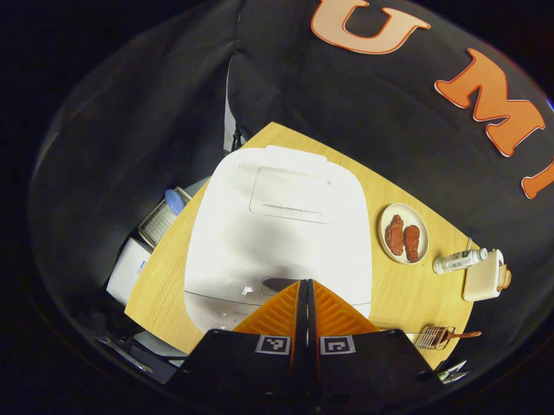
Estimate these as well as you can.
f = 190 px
(1) Give the pixel coordinates of a plate. Write "NOT_FOUND" for anything that's not in the picture.
Solution: (x=420, y=223)
